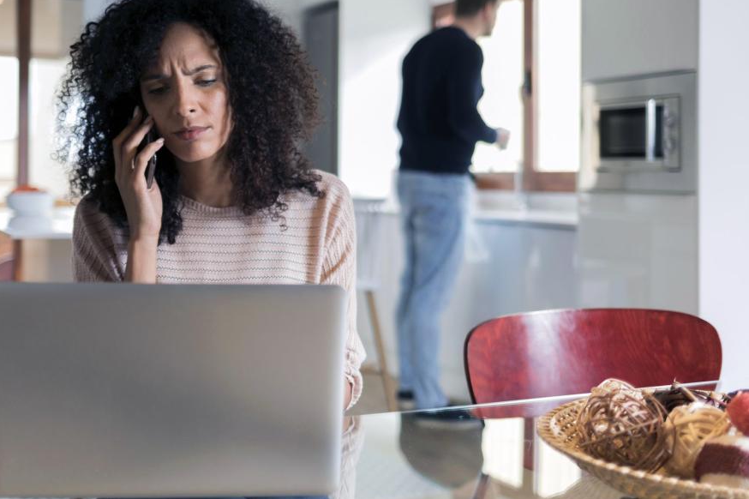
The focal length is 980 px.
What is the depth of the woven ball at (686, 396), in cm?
98.4
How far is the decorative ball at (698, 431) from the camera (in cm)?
87.6
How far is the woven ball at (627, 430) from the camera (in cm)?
91.8
